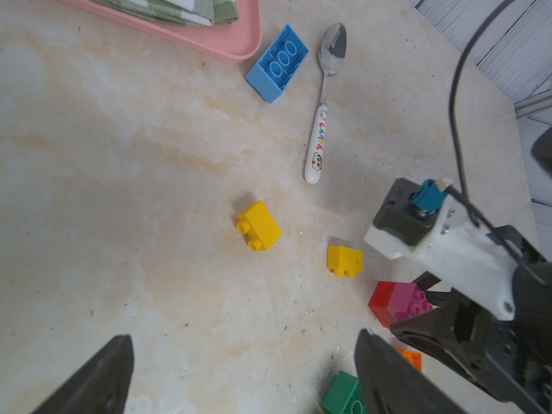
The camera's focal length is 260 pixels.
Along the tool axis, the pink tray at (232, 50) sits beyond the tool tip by 7.8 inches.
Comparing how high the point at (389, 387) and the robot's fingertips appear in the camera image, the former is lower.
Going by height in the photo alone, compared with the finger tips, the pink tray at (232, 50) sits higher.
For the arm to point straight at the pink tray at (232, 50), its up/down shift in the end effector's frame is 3.6 inches up.
